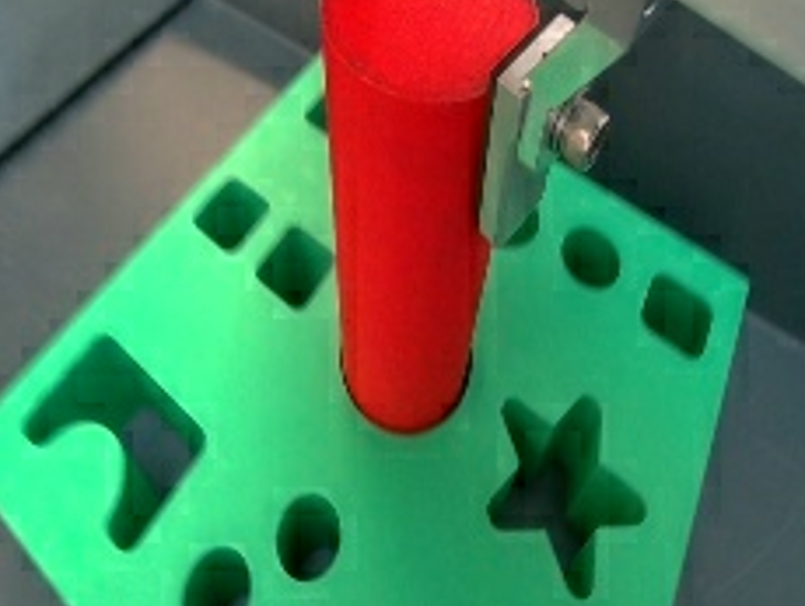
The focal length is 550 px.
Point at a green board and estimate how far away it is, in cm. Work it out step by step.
Position in the image: (603, 355)
Edges: (82, 312), (682, 566)
Size in the image = sqrt((682 - 82)^2 + (566 - 312)^2) = 652 px
True size: about 23.8 cm
Distance = focal length * true size / size in the image = 550 * 23.8 / 652 = 20.1 cm
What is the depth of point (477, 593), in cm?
17.8
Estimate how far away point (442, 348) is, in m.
0.170
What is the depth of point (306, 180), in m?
0.262
